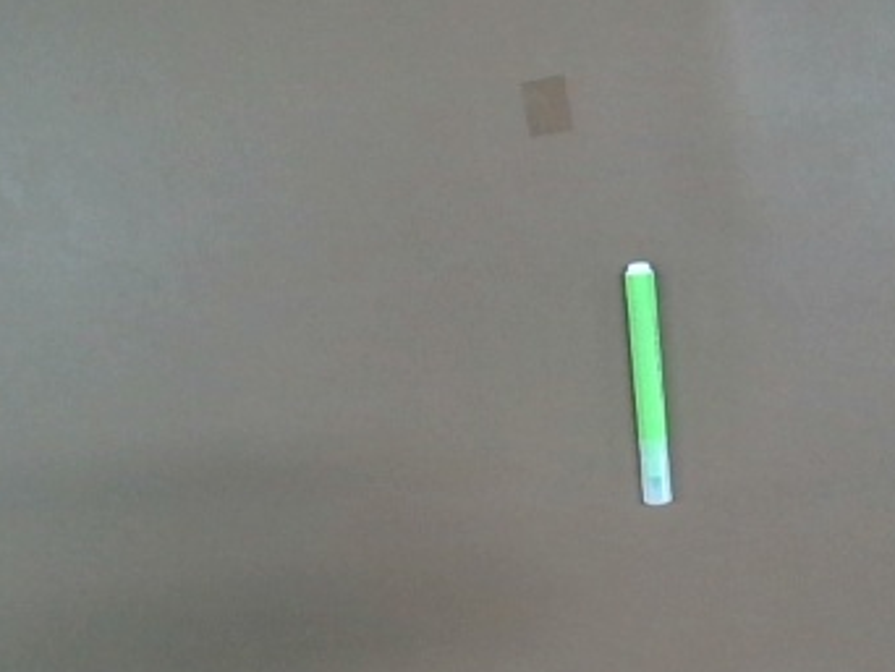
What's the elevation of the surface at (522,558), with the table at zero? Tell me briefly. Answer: It's 0mm up.
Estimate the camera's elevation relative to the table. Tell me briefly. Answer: The camera is at 556mm.
